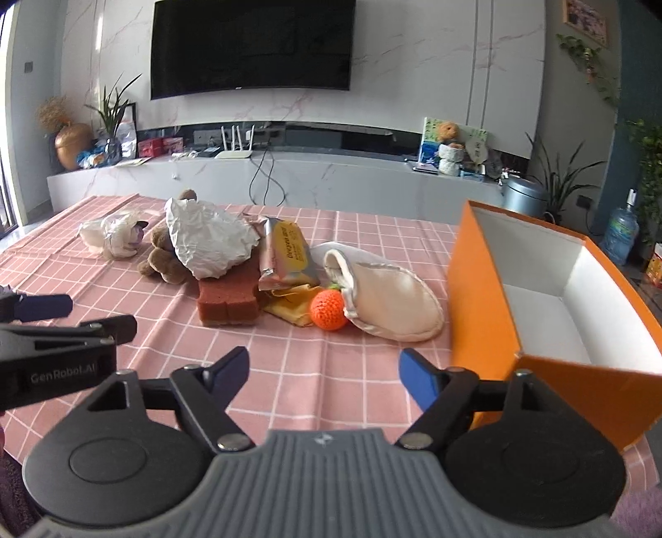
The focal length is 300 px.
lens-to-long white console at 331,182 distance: 60.4 inches.
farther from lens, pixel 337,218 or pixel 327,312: Pixel 337,218.
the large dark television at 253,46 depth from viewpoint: 50.3 inches.
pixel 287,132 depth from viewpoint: 64.6 inches.
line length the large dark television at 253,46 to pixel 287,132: 22.1 inches.
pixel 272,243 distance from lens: 13.4 inches.
